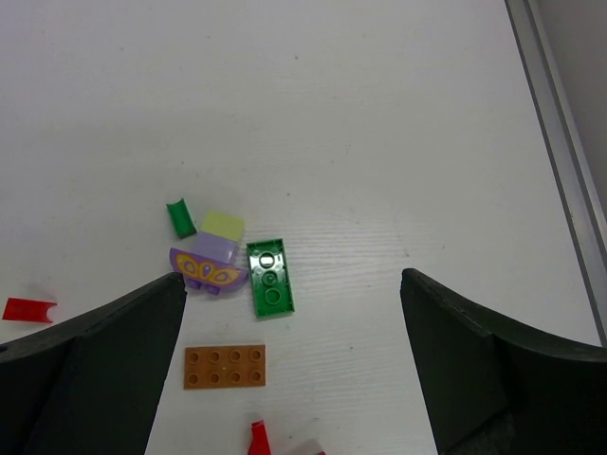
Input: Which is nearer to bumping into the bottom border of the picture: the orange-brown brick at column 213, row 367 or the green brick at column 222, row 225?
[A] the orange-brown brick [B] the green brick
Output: [A]
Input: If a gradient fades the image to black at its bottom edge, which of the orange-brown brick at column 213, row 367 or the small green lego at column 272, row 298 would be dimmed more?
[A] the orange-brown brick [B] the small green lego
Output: [A]
